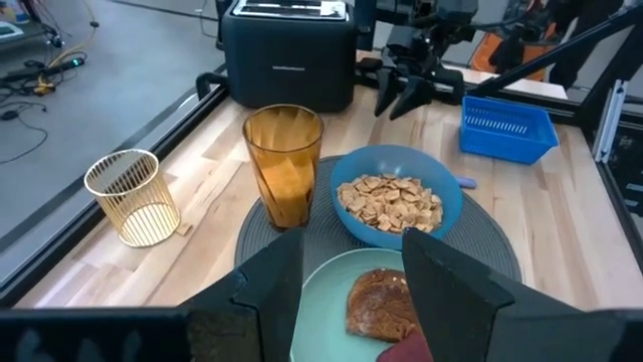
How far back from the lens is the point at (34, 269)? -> 15.0 inches
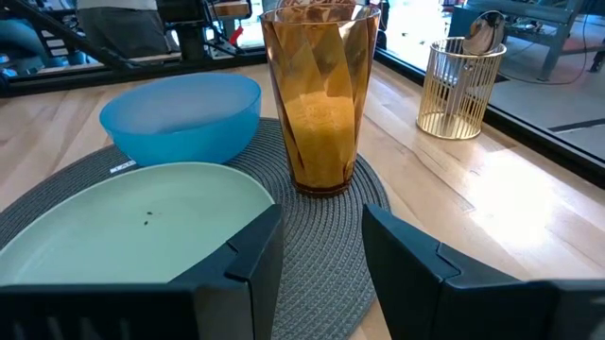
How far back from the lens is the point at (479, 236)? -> 9.8 inches
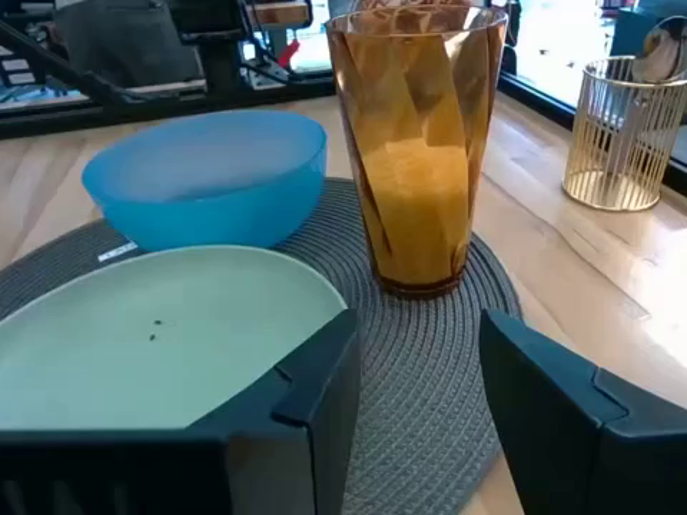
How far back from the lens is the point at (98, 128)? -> 26.0 inches
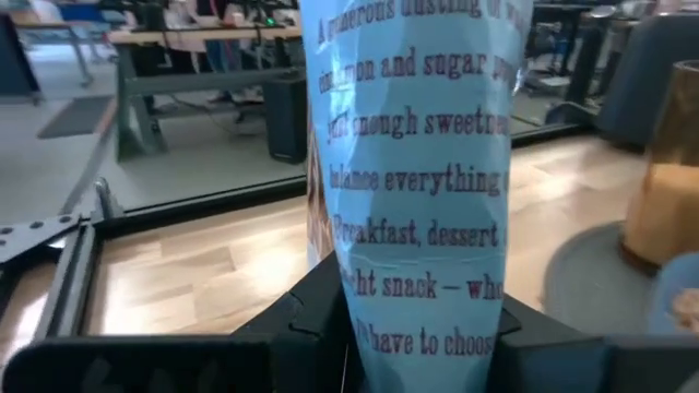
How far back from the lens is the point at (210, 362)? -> 1.4 inches
